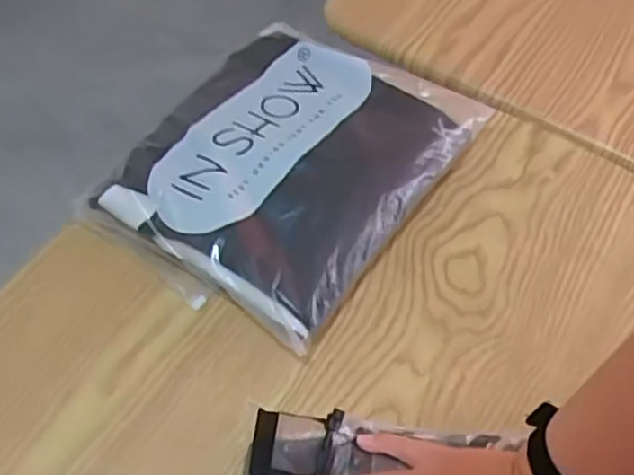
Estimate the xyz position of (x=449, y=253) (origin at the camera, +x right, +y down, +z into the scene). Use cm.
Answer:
(11.5, 1.4, 59.5)

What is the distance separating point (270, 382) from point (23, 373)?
18.6cm

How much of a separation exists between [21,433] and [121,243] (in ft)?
0.552

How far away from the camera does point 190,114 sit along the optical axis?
24.43 inches

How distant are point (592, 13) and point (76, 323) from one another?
636 mm

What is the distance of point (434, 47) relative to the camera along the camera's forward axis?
2.450 feet

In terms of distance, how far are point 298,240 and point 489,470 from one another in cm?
22.0

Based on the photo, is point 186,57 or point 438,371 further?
point 186,57

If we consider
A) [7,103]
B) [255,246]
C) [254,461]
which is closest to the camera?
[254,461]

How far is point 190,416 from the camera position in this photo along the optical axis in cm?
51.5

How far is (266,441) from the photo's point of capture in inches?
18.65

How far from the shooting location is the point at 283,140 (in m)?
0.594

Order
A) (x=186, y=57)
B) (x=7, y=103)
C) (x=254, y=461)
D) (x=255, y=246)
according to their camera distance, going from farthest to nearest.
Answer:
1. (x=186, y=57)
2. (x=7, y=103)
3. (x=255, y=246)
4. (x=254, y=461)

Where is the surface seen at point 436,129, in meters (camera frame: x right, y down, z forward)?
(0.107, -0.096, 0.616)

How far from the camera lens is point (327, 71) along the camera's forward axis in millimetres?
650

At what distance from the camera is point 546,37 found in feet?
2.472

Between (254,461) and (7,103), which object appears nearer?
(254,461)

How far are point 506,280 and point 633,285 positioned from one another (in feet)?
0.359

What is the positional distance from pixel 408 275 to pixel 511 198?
13.2cm

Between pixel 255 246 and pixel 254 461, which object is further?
pixel 255 246

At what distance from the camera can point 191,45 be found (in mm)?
1841

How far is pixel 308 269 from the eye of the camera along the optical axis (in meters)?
0.532

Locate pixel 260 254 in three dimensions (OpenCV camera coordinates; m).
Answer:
(-0.044, 0.013, 0.532)
